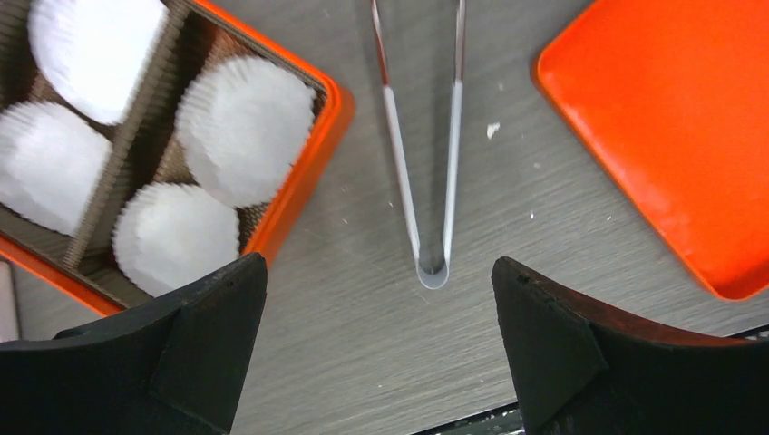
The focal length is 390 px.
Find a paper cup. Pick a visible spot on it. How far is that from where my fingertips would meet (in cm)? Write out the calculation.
Where the fingertips would meet: pixel (377, 267), depth ~ 14.9 cm
Paper cup: pixel (54, 151), depth ~ 28.0 cm
Forward = object depth - fingertip depth = 28.0 - 14.9 = 13.1 cm
Right of the fingertips ~ -23.6 cm
Down from the fingertips ~ -6.7 cm
Straight-line distance = sqrt(forward**2 + right**2 + down**2) = sqrt(13.1**2 + (-23.6)**2 + (-6.7)**2) = 27.8 cm
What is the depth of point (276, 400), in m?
0.31
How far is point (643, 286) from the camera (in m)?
0.26
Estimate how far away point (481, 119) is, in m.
0.26
